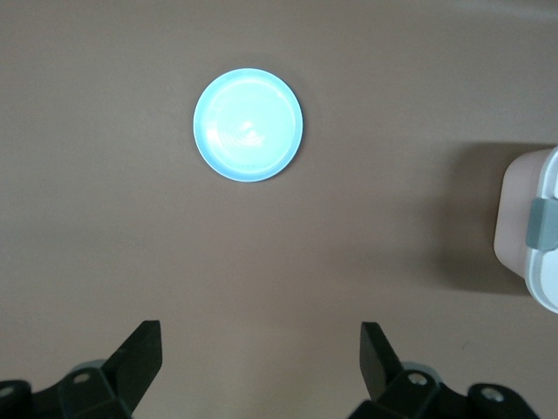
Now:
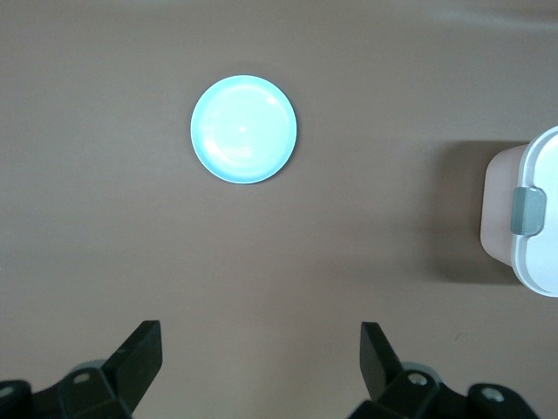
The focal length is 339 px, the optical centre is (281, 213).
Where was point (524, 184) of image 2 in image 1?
[544, 195]
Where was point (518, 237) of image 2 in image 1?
[533, 251]
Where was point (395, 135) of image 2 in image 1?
[407, 134]
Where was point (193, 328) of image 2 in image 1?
[195, 324]
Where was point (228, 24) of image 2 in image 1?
[234, 13]
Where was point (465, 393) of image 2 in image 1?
on the gripper
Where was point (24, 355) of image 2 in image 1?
[34, 342]
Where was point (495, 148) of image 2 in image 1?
[516, 151]
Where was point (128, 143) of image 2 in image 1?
[131, 137]
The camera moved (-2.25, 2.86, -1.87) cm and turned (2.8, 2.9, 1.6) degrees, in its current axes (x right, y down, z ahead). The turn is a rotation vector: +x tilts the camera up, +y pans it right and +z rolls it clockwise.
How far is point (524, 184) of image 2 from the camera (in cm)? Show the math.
Same point in image 1: (544, 195)
Lens distortion: small
Without the rotation = (544, 195) rotated by (-2.8, -2.9, -1.6) degrees = (517, 205)
Disparity in y = 205 - 184 = 21 px
Pixels from centre = 205 - 213 = -8 px
Depth = (focal length · move down - pixels from centre · move ahead) / disparity = (339 · 2.86 - (-8) · (-1.87)) / 21 = (969.54 - 14.96) / 21 = 954.58 / 21 = 45.5 cm
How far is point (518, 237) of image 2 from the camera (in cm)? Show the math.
Same point in image 1: (533, 251)
Lens distortion: small
Without the rotation = (533, 251) rotated by (-2.8, -2.9, -1.6) degrees = (510, 260)
Disparity in y = 260 - 237 = 23 px
Pixels from centre = 260 - 213 = 47 px
Depth = (focal length · move down - pixels from centre · move ahead) / disparity = (339 · 2.86 - 47 · (-1.87)) / 23 = (969.54 - (-87.89)) / 23 = 1057.43 / 23 = 46.0 cm
